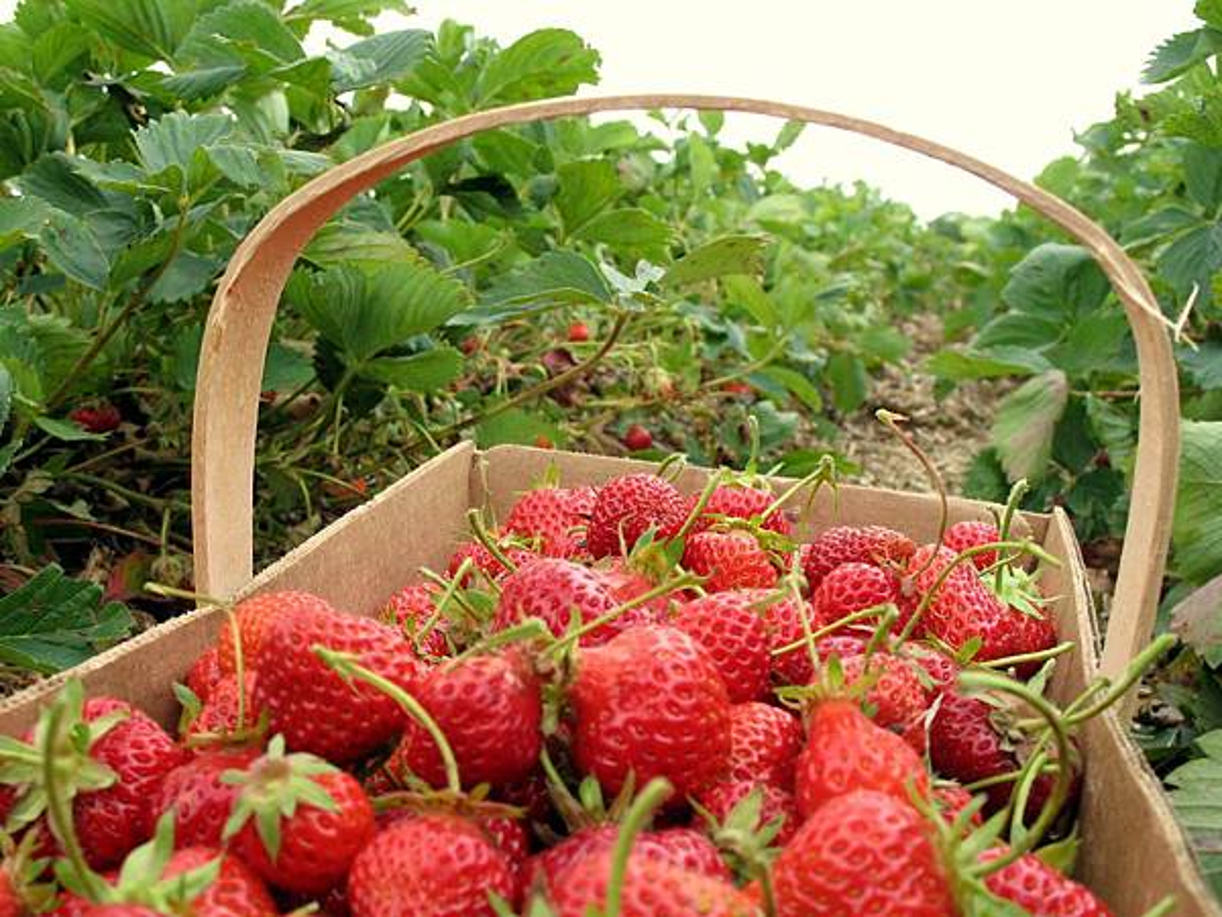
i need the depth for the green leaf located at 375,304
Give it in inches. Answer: 26.5 in from the camera.
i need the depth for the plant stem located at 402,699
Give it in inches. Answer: 17.0 in from the camera.
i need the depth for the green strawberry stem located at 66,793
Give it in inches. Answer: 16.5 in from the camera.
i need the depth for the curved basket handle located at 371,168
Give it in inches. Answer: 20.4 in from the camera.
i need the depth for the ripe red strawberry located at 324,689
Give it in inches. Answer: 17.6 in from the camera.
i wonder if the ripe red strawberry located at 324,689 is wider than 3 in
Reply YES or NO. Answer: NO
